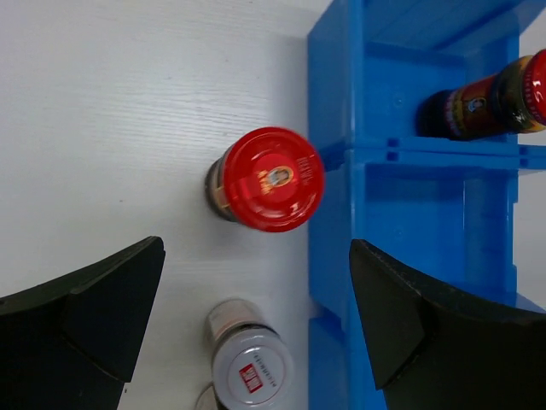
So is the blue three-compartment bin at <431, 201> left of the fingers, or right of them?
right
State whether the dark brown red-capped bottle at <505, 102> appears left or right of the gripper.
right
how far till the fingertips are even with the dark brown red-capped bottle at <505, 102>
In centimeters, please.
17.1 centimeters
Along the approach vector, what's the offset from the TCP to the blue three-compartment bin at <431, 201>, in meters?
0.175 meters
